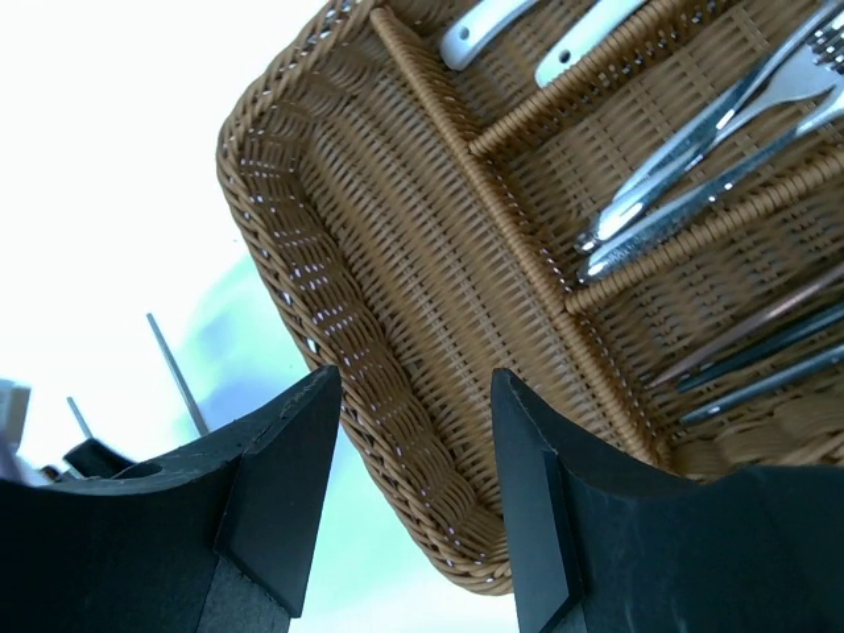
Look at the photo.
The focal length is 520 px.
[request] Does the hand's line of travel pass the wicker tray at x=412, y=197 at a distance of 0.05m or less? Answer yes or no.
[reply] No
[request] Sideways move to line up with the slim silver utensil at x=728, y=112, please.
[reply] 0.14m right
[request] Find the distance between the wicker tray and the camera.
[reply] About 0.31m
